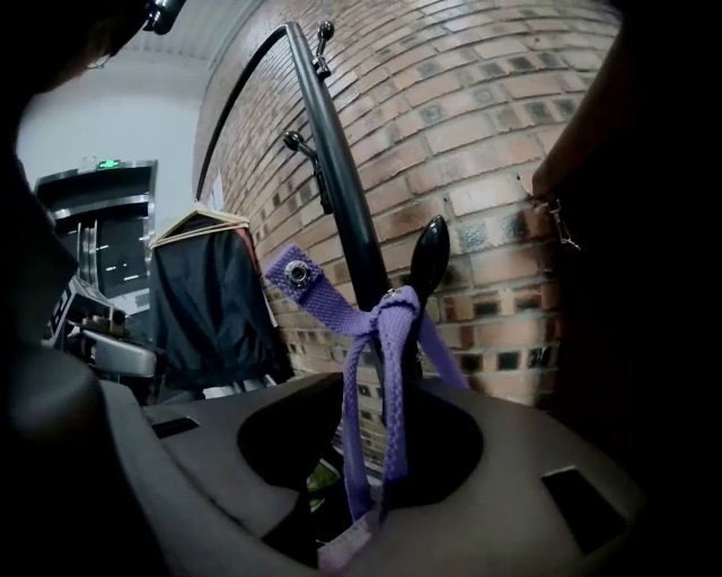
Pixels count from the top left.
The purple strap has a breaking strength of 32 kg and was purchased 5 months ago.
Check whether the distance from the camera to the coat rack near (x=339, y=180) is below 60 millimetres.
No
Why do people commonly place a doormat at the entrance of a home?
It allows people to wipe dirt and moisture from their shoes before entering.
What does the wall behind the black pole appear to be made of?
Brick
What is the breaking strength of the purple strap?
32 kg
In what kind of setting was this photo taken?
An indoor room
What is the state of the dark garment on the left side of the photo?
It is hanging on a hanger.
